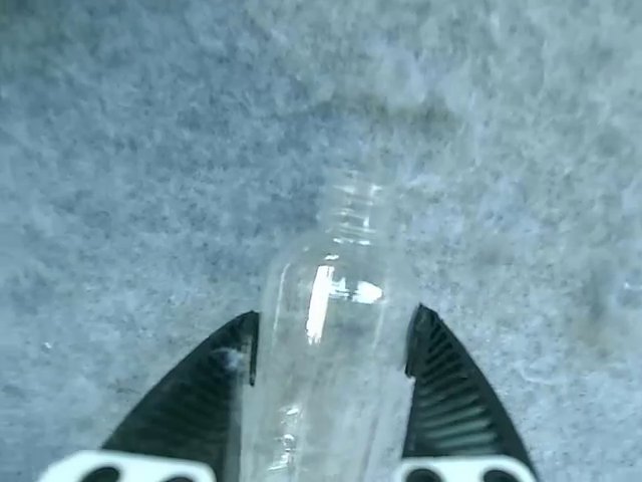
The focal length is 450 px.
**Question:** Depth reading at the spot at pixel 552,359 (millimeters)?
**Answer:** Estimated at 150 millimeters.

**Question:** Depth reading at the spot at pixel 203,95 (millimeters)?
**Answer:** Estimated at 120 millimeters.

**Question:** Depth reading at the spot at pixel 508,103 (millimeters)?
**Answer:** Estimated at 123 millimeters.

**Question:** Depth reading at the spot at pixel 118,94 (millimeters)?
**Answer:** Estimated at 119 millimeters.

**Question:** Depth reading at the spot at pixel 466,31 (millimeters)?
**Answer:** Estimated at 117 millimeters.

